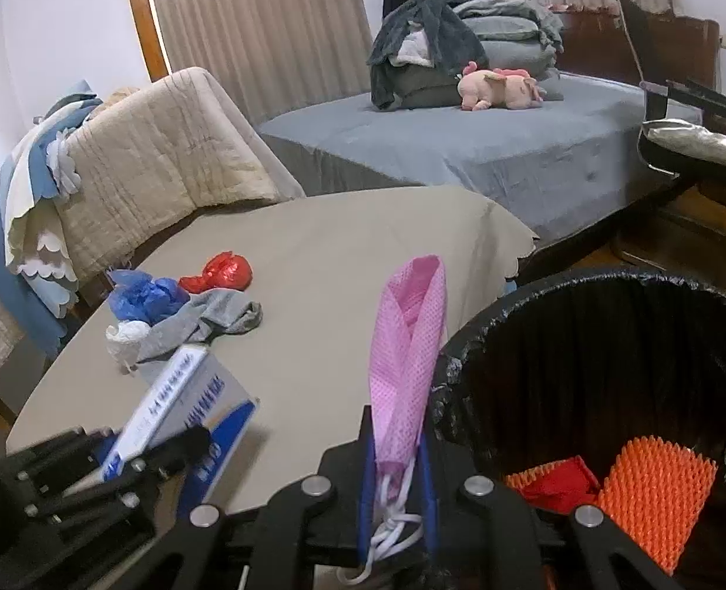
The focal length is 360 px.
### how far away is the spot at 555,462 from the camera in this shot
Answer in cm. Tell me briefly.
I'd estimate 26.2 cm.

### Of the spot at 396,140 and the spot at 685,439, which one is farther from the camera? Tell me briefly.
Looks like the spot at 396,140.

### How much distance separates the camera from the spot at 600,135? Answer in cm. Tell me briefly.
Depth: 83.1 cm.

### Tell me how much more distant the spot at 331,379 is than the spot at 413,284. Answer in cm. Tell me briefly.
It's 14.0 cm deeper.

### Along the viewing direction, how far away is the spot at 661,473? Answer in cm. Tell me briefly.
The depth is 18.6 cm.

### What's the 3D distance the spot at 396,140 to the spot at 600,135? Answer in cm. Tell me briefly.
Somewhere around 62.1 cm.

